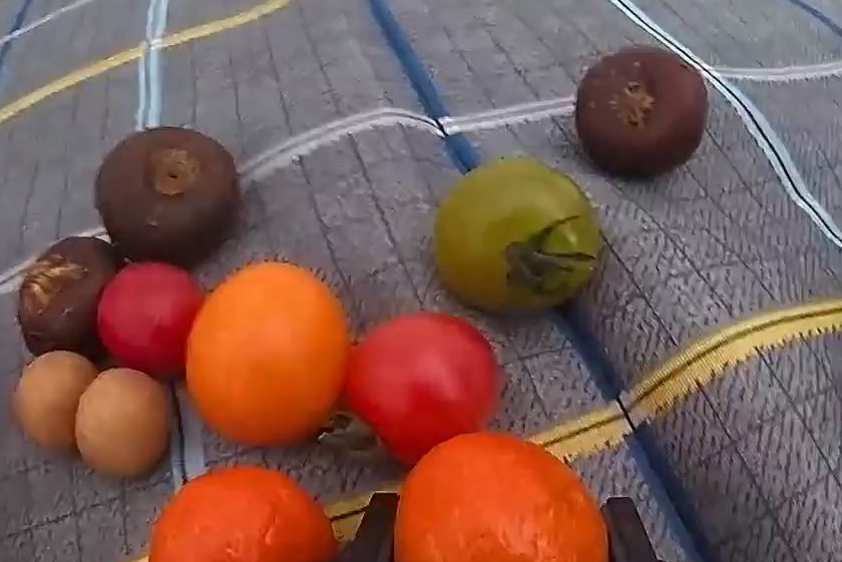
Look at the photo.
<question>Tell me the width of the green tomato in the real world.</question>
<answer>3.7 centimeters</answer>
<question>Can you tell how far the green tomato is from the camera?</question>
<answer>12.9 centimeters</answer>
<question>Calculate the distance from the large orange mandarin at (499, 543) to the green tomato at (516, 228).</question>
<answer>6.7 centimeters</answer>
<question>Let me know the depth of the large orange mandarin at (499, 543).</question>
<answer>9.2 centimeters</answer>
